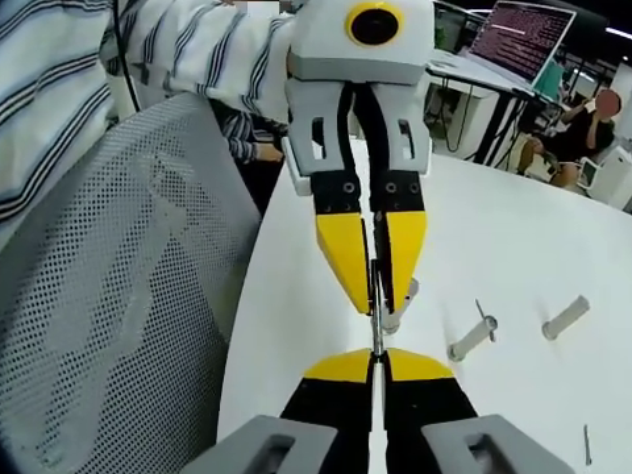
<question>Verify: the surface at column 407, row 181 has smaller depth from the camera than the surface at column 445, row 228.</question>
<answer>yes</answer>
<question>From the camera's point of view, which is nearer: the surface at column 535, row 320 or the surface at column 456, row 140? Use a full sentence.</question>
<answer>Between the surface at column 535, row 320 and the surface at column 456, row 140, the one closer to the camera is the surface at column 535, row 320.</answer>
<question>Which one is more distant from the lens: the surface at column 296, row 88 or the surface at column 253, row 235? Use a full sentence.</question>
<answer>Of the surface at column 296, row 88 and the surface at column 253, row 235, the one with the larger depth is the surface at column 253, row 235.</answer>
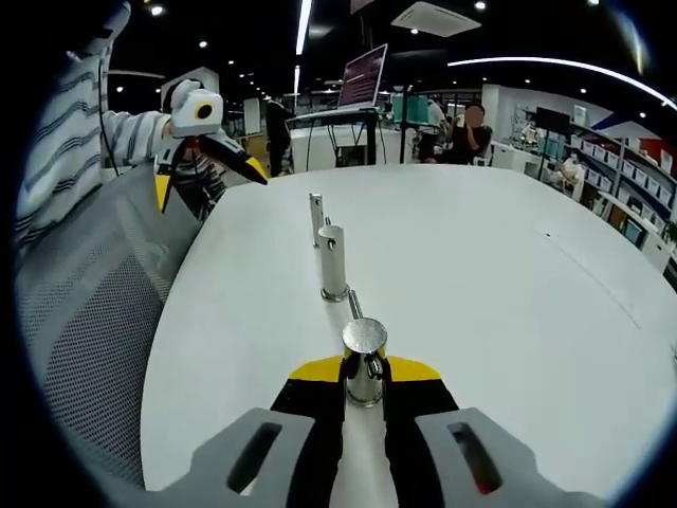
<question>Verify: the surface at column 246, row 280 has smaller depth from the camera than the surface at column 302, row 163.</question>
<answer>yes</answer>
<question>From the camera's point of view, which is nearer: the surface at column 480, row 374 or the surface at column 475, row 260? Use a full sentence.</question>
<answer>Between the surface at column 480, row 374 and the surface at column 475, row 260, the one closer to the camera is the surface at column 480, row 374.</answer>
<question>Which one is more distant from the lens: the surface at column 304, row 88 or the surface at column 313, row 215? Use a full sentence.</question>
<answer>Of the surface at column 304, row 88 and the surface at column 313, row 215, the one with the larger depth is the surface at column 304, row 88.</answer>
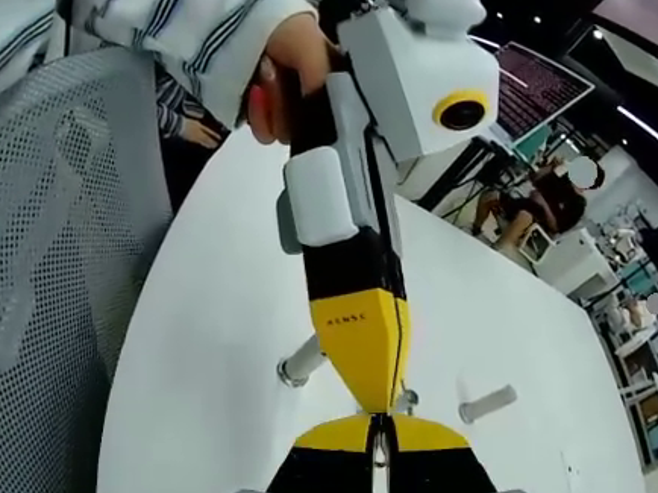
<question>Verify: the surface at column 296, row 44 has smaller depth from the camera than the surface at column 601, row 214.</question>
<answer>yes</answer>
<question>From the camera's point of view, which is nearer: the surface at column 448, row 357 or the surface at column 376, row 87? Use a full sentence.</question>
<answer>Between the surface at column 448, row 357 and the surface at column 376, row 87, the one closer to the camera is the surface at column 376, row 87.</answer>
<question>Which one is more distant from the lens: the surface at column 504, row 144 or the surface at column 634, row 293? Use a full sentence.</question>
<answer>Of the surface at column 504, row 144 and the surface at column 634, row 293, the one with the larger depth is the surface at column 634, row 293.</answer>
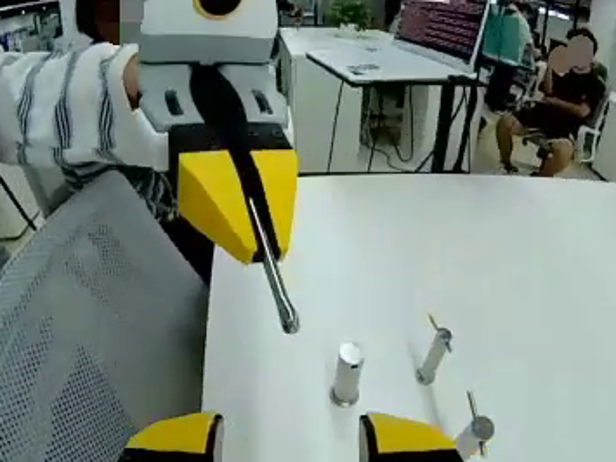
<question>Verify: the surface at column 406, row 238 has smaller depth from the camera than the surface at column 255, row 162.</question>
<answer>no</answer>
<question>From the camera's point of view, which is nearer: the surface at column 405, row 346 or the surface at column 452, row 275? Use a full sentence.</question>
<answer>Between the surface at column 405, row 346 and the surface at column 452, row 275, the one closer to the camera is the surface at column 405, row 346.</answer>
<question>Which one is more distant from the lens: the surface at column 398, row 256 or the surface at column 283, row 431? Use a full sentence.</question>
<answer>Of the surface at column 398, row 256 and the surface at column 283, row 431, the one with the larger depth is the surface at column 398, row 256.</answer>
